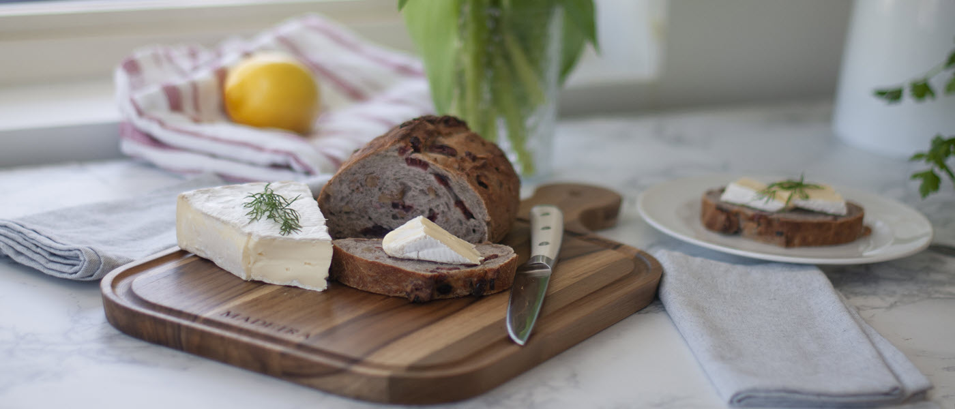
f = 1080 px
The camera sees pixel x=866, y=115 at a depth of 108.3 cm.
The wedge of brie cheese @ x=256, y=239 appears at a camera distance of 68.7 cm.
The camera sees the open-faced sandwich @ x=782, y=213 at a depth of 79.6 cm.
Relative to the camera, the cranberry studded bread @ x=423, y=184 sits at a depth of 74.8 cm.
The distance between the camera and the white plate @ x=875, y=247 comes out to 78.8 cm.
